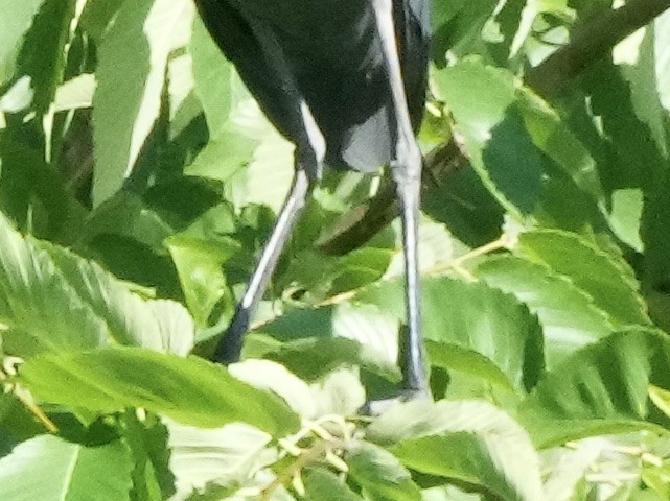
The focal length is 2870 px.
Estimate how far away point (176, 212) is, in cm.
134.9
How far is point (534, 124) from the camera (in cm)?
117.2
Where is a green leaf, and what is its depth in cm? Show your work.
Position in the image: (154, 387)
Edges: (21, 367), (297, 416)
Apparent size = √((297 - 21)² + (416 - 367)²) = 280 px
Actual size ≈ 9.3 cm
Depth = focal length · actual size / apparent size = 2870 · 9.3 / 280 = 95.3 cm
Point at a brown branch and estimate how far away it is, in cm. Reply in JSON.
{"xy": [540, 82], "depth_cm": 129.1}
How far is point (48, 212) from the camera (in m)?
1.286
